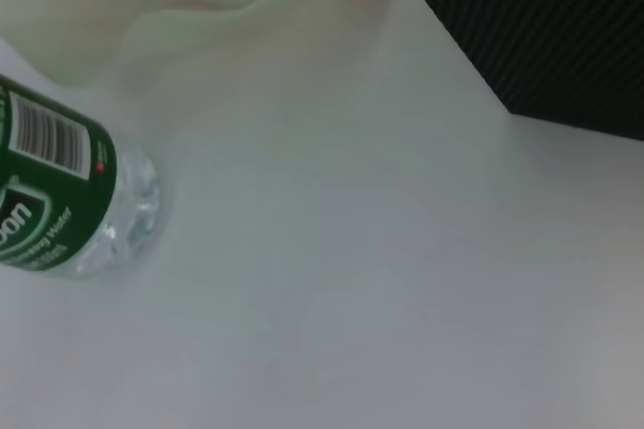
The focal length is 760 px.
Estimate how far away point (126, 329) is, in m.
0.282
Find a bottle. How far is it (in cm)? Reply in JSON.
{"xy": [79, 187], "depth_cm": 25.3}
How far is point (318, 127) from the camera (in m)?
0.275
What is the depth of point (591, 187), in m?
0.229
